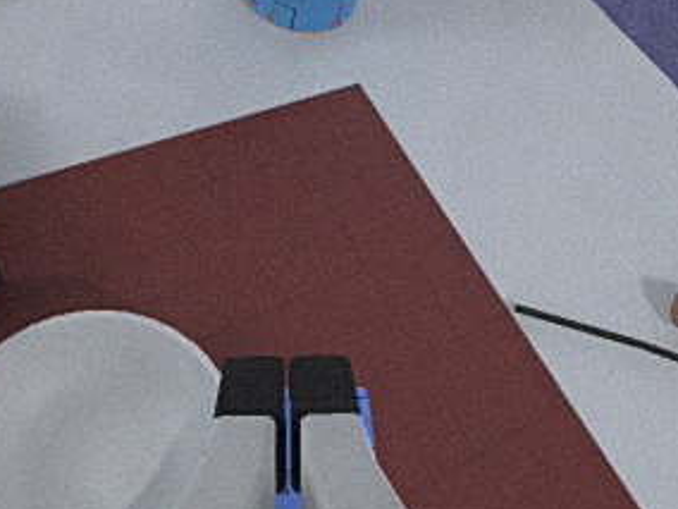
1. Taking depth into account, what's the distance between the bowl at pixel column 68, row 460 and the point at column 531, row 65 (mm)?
323 mm.
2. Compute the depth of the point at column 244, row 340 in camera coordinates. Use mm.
294 mm.
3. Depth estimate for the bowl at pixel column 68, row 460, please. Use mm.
253 mm.
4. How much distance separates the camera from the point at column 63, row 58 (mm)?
337 mm.
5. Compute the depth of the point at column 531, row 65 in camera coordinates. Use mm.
413 mm.
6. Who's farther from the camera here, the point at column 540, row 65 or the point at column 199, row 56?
The point at column 540, row 65.
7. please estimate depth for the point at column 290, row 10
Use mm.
364 mm.
